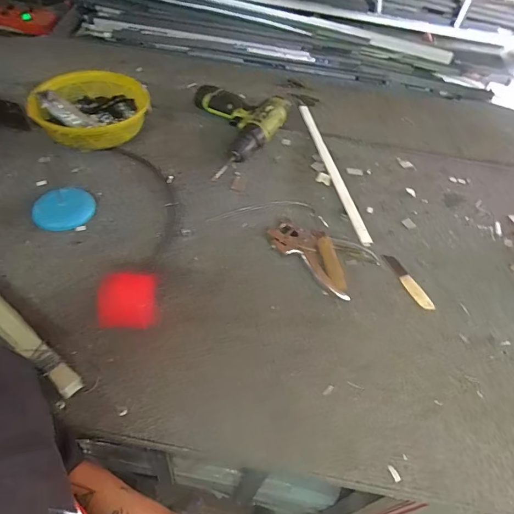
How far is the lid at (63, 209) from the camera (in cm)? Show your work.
Edges: (31, 215), (96, 204)
Physical size parallel to the image plane ≈ 9.7 cm
Apparent size = √((96 - 31)² + (215 - 204)²) = 66 px
Focal length ≈ 390 px
Depth = focal length · physical size / apparent size = 390 · 9.7 / 66 = 57.3 cm
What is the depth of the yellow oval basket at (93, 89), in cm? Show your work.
Edges: (25, 106), (150, 106)
Physical size parallel to the image plane ≈ 21.2 cm
Apparent size = 150 - 25 = 125 px
Depth = focal length · physical size / apparent size = 390 · 21.2 / 125 = 66.1 cm
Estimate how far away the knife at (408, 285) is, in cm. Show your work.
Edges: (385, 255), (431, 310)
Physical size parallel to the image plane ≈ 10.5 cm
Apparent size = √((431 - 385)² + (310 - 255)²) = 72 px
Depth = focal length · physical size / apparent size = 390 · 10.5 / 72 = 56.9 cm
